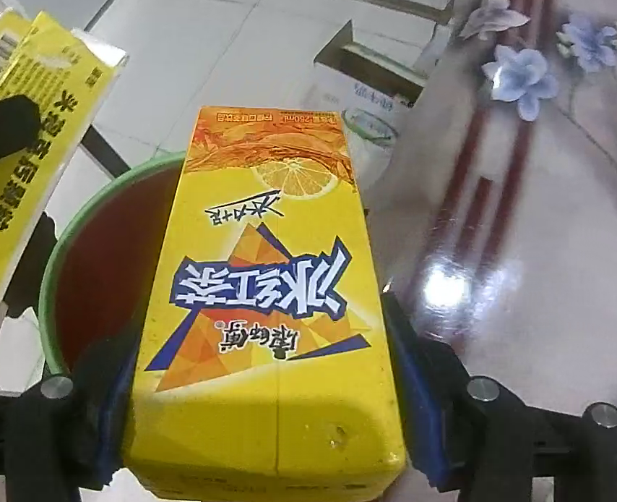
Does the gap between the lens and the patterned table near (593, 155) exceed 40 centimeters? Yes or no?
no

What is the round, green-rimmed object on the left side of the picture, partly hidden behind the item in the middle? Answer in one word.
Bin

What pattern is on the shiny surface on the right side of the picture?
It has pale blue flowers and dark red stripes.

Does the camera see the spot at (124, 32) from a shorter distance than the yellow-orange iced tea box near (268, 307)? Yes or no?
no

Tell me the distance between the spot at (482, 22) and the yellow-orange iced tea box near (268, 307). Use centimetres. Tell me briefly.
Roughly 30.4 centimeters.

If you measured from the camera, how much farther would the spot at (519, 218) be than the spot at (430, 414), in centimetres? Tell me briefly.
Something like 16.5 centimeters.

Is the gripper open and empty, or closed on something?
Closed on a yellow box

